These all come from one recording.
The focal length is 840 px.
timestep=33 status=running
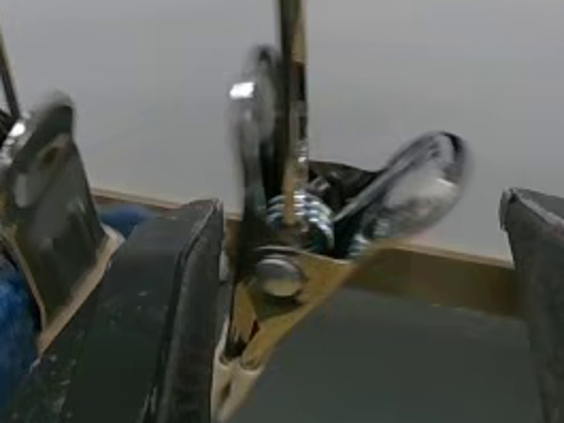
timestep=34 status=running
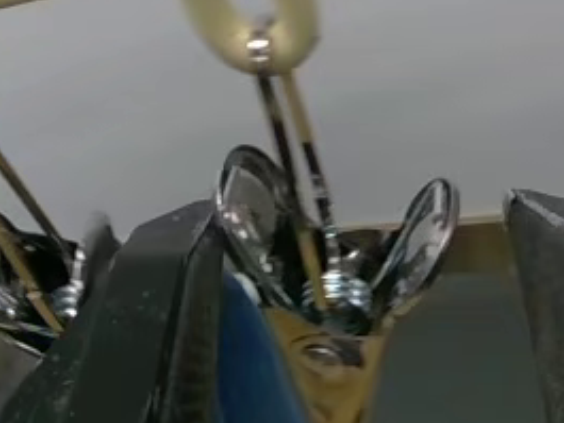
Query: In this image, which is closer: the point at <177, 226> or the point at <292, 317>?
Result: point at <177, 226>
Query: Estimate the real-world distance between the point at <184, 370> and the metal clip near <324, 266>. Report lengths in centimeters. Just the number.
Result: 4.6
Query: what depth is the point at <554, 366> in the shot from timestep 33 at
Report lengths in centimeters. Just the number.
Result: 9.2
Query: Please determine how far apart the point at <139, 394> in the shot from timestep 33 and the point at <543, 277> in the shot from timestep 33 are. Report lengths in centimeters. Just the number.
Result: 4.9
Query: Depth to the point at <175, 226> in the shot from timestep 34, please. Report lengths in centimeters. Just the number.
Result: 9.4
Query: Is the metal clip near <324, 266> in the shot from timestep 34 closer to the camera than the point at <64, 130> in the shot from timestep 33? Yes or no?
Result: Yes.
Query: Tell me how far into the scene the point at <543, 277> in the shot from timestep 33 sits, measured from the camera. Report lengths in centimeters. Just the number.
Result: 9.4
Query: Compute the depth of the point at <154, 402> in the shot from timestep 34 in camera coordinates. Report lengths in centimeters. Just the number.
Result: 6.8
